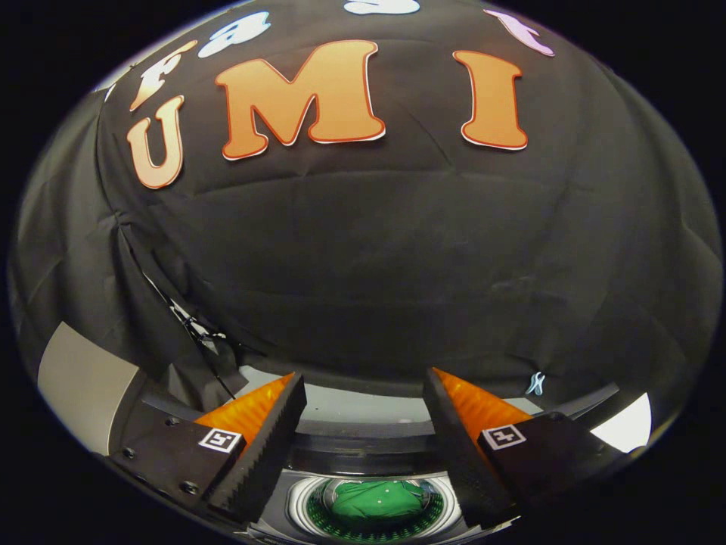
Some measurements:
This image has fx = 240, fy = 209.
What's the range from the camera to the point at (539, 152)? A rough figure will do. about 0.43 m
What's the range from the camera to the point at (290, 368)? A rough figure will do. about 1.03 m
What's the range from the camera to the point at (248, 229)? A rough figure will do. about 0.64 m
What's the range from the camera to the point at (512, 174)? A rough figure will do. about 0.48 m
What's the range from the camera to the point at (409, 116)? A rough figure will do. about 0.43 m
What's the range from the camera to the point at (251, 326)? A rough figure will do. about 0.92 m
